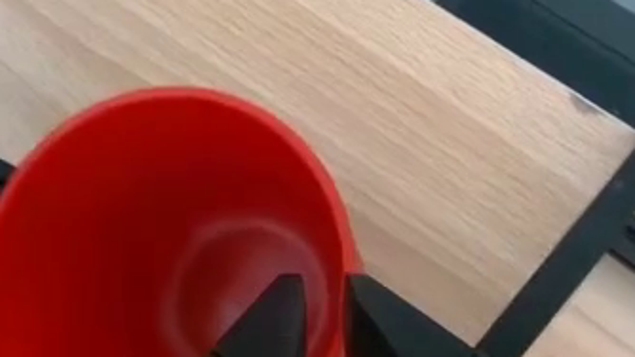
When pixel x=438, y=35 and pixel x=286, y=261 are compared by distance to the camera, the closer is pixel x=286, y=261.
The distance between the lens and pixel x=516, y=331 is 18.2 cm.
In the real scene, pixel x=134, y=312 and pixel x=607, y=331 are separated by 27.6 cm, point to point.
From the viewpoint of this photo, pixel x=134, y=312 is 16.3 cm away.
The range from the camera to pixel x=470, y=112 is 22.6 cm.
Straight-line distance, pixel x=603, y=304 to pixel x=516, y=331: 19.2 cm.
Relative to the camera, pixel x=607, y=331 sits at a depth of 34.1 cm.
